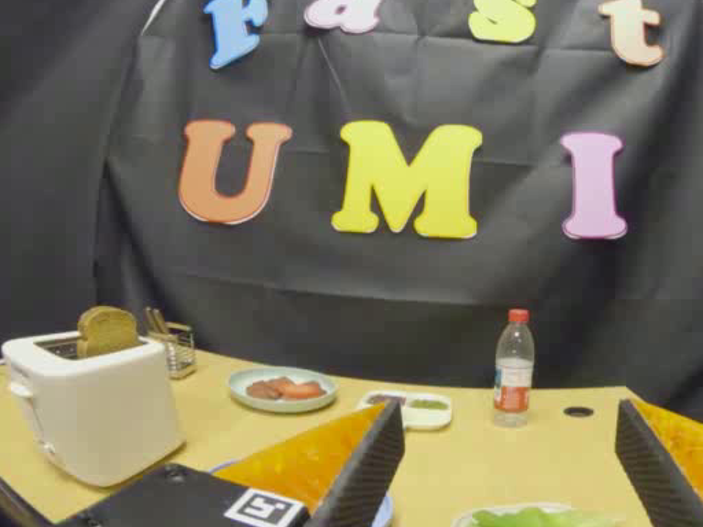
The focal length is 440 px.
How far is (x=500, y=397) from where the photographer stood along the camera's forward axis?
0.665 meters

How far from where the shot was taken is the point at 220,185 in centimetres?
116.8

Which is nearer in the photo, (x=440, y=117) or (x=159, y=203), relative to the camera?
(x=440, y=117)

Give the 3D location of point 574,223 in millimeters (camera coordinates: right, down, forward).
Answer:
(537, -108, 970)

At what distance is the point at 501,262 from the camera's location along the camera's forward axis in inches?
39.89

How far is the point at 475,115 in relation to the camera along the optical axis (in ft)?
3.416

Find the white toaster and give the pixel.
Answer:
[92,404]

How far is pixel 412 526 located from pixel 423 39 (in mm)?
1235

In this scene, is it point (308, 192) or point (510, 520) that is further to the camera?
point (308, 192)

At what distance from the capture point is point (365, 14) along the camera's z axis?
1.098 metres

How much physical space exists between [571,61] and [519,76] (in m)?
0.158

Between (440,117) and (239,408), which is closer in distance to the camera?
(239,408)

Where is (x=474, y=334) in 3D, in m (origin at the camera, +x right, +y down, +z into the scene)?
(0.283, 0.197, 1.020)

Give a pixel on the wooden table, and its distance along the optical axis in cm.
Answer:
(518, 454), 54.0 cm

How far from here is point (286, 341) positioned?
3.645 feet

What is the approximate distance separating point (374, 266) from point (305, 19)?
84.8cm

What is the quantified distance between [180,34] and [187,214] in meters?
0.667

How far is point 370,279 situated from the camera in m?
1.081

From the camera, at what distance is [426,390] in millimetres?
868
